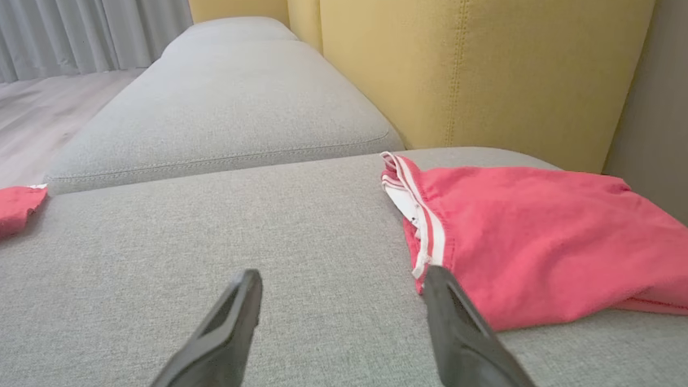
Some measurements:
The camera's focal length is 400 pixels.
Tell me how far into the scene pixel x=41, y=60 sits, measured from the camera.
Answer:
3208 mm
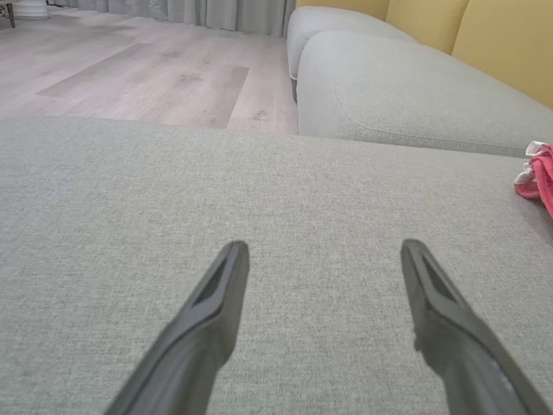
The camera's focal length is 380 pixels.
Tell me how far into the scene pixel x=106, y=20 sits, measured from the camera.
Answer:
3122 mm
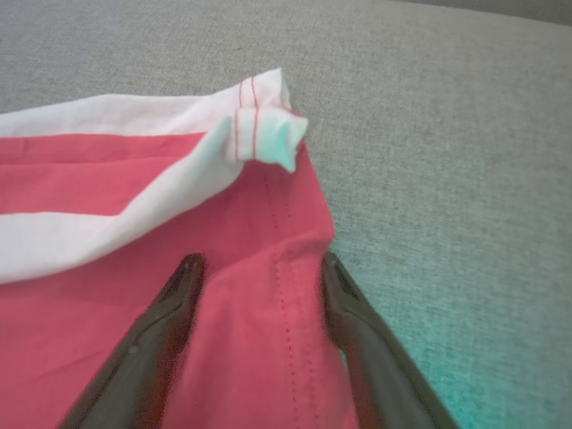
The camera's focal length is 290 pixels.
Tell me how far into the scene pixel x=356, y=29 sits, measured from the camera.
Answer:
140 mm
